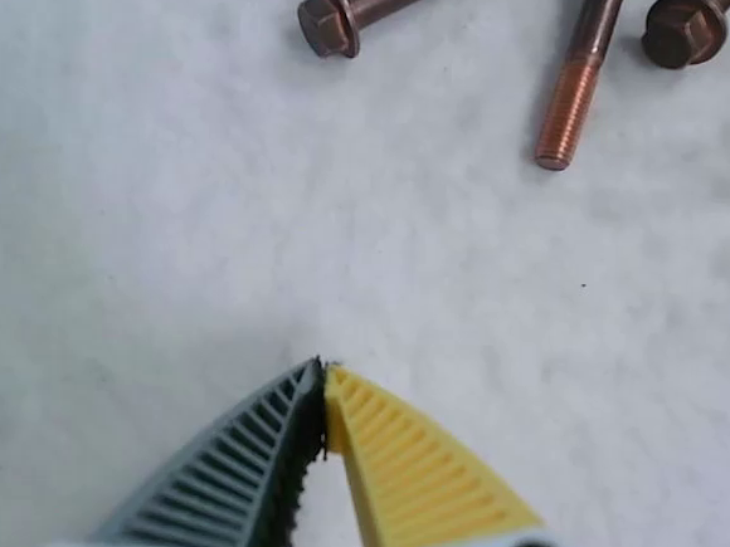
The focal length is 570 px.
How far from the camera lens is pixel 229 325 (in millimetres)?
144

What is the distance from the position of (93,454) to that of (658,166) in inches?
6.29

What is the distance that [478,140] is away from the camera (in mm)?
152

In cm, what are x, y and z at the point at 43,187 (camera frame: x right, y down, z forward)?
(-8.6, -2.3, 15.0)

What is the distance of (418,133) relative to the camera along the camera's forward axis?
0.15 m

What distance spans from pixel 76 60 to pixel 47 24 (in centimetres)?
1.4

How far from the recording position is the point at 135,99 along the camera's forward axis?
0.506ft

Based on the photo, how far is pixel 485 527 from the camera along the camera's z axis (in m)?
0.08

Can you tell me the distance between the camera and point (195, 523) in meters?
0.08

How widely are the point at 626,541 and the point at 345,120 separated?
0.409ft

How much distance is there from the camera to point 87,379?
0.14 meters

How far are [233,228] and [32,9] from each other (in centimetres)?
8.7

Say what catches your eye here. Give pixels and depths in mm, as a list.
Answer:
- bolts [330, 19]: 145 mm
- tabletop [140, 240]: 148 mm

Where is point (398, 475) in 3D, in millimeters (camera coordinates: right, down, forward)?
(5, 33, 94)

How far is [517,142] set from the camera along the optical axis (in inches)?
5.98
